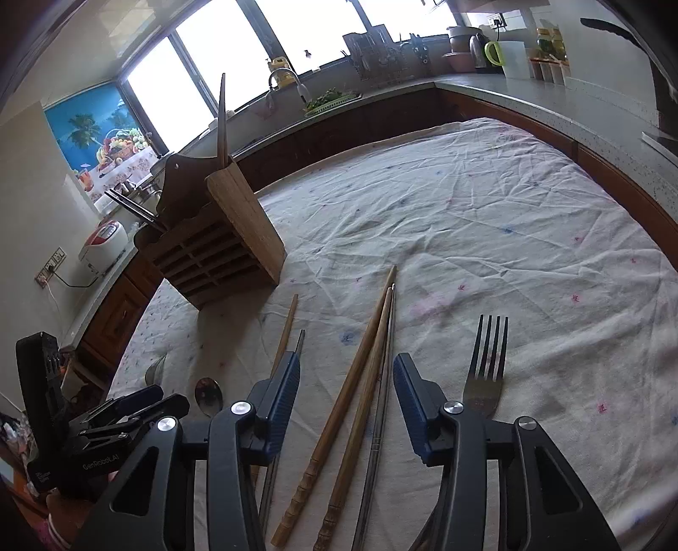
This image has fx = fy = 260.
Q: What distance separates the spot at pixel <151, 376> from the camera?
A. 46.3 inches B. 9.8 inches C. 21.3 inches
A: B
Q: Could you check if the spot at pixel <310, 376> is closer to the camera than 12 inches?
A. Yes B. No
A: A
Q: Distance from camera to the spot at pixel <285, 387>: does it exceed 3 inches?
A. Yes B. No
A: A
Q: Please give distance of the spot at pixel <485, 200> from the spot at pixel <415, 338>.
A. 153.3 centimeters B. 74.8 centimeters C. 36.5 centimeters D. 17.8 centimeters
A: D
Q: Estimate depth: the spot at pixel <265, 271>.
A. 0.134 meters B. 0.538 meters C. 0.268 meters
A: C
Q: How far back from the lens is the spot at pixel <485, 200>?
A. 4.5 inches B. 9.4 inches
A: B
